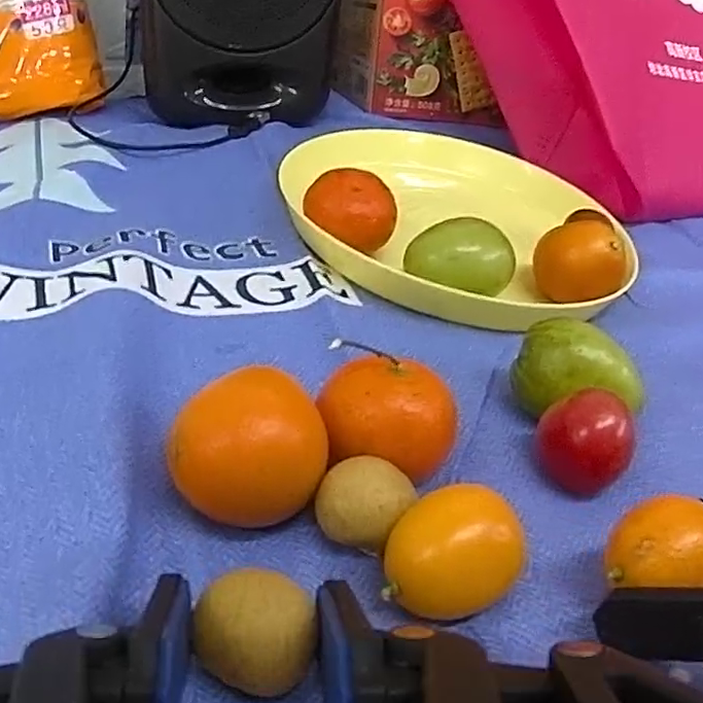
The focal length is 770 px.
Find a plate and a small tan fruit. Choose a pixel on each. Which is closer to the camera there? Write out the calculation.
Plate: at (432, 176), depth ≈ 42.2 cm
Small tan fruit: at (255, 617), depth ≈ 14.4 cm
Compare the depths: 14.4 < 42.2
Closer: small tan fruit
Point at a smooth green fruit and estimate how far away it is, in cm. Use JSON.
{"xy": [564, 357], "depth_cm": 23.5}
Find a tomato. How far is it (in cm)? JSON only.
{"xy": [587, 435], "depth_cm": 21.2}
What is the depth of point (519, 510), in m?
0.22
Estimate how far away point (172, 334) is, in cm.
27.6
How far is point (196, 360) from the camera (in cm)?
26.6
